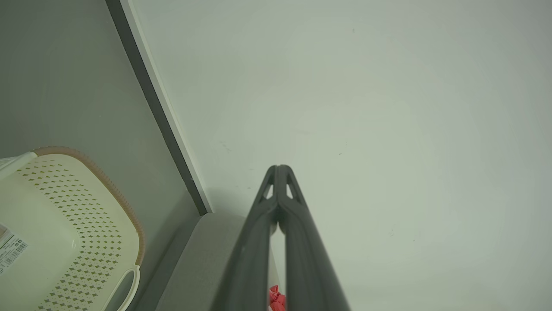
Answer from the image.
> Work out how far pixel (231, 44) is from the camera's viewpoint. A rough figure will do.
about 56 cm
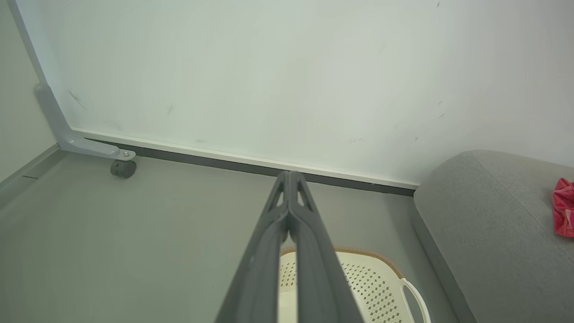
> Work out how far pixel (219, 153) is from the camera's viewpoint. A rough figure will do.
about 78 cm
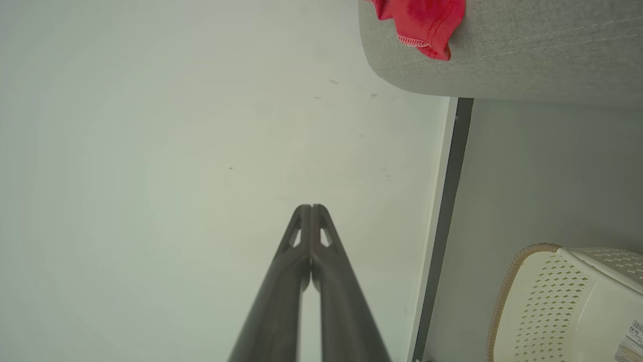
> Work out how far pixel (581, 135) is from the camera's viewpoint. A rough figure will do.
about 44 cm
